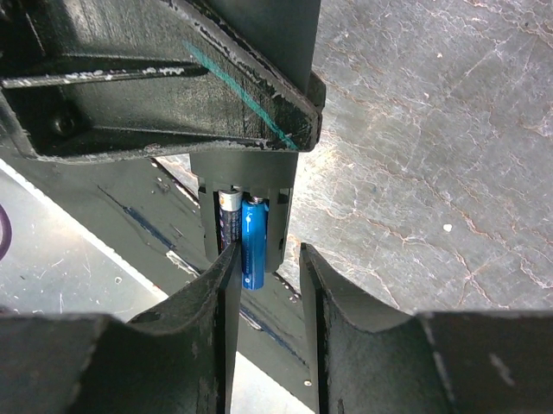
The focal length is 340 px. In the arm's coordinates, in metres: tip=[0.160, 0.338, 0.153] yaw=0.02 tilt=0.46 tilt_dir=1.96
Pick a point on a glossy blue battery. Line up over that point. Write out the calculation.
Glossy blue battery: at (254, 209)
Where the gripper would land: (269, 248)
Offset right in the picture ~ -0.004 m
Offset up in the picture ~ 0.024 m
Picture right, in the arm's axes = (cos(yaw), sin(yaw)) = (cos(0.02), sin(0.02)) = (1.000, 0.020)
Picture up, in the arm's axes = (-sin(yaw), cos(yaw)) = (-0.020, 1.000)
Move = offset right * picture right + offset up * picture up = -0.004 * (1.000, 0.020) + 0.024 * (-0.020, 1.000) = (-0.004, 0.024) m
Target = tip + move = (0.160, 0.338) + (-0.004, 0.024) = (0.156, 0.362) m
Length of the move = sqrt((-0.004)**2 + 0.024**2) = 0.024 m
Already lined up (within 0.02 m)? 0.024 >= 0.02, so no
